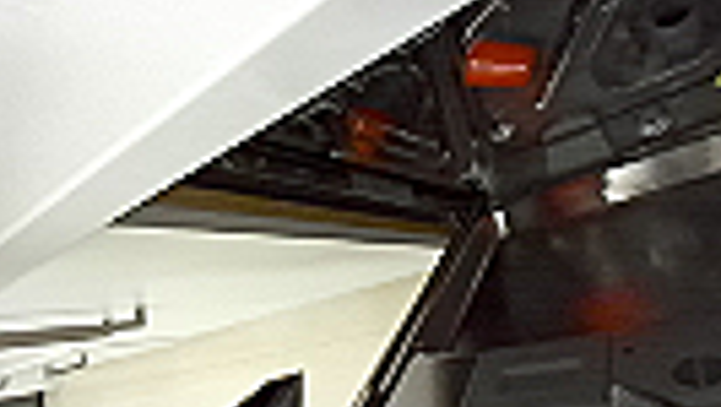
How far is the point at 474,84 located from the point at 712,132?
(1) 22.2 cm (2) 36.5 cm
2
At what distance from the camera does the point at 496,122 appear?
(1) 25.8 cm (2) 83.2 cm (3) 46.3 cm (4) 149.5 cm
2
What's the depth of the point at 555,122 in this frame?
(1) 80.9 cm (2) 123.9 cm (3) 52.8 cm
1
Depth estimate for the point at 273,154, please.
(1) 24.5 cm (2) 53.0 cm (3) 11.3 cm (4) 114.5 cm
2
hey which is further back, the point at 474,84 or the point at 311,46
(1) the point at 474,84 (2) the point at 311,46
1
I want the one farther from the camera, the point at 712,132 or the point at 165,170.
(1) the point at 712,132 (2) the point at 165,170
1
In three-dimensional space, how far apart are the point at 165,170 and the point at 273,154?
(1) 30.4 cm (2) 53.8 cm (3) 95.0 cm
1
